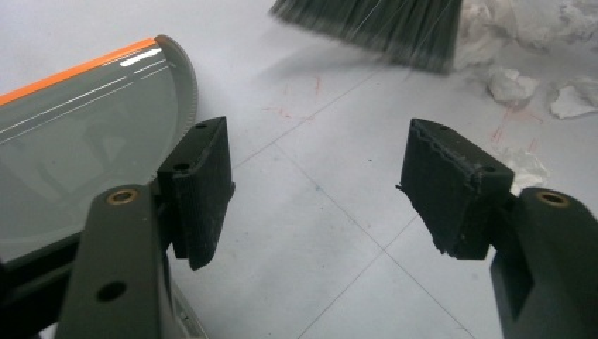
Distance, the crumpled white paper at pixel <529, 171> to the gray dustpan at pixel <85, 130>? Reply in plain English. ~28.4 cm
